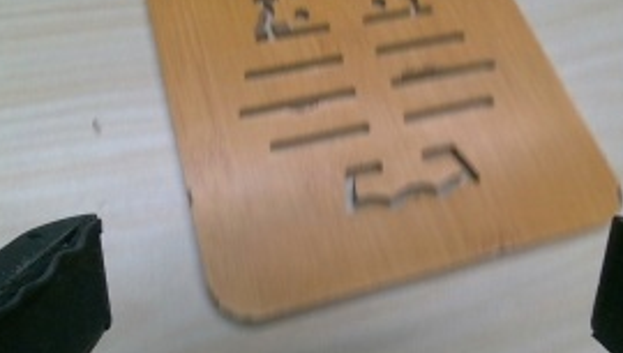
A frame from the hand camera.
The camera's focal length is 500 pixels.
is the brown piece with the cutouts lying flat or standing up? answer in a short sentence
it's lying flat.

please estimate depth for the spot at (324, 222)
0.16m

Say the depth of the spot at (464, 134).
0.18m

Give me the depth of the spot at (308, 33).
0.20m

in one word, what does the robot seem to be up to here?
grasping

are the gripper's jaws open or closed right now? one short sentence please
the gripper is open.

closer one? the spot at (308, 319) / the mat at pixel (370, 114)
The spot at (308, 319)

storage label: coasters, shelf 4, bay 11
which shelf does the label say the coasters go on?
shelf 4

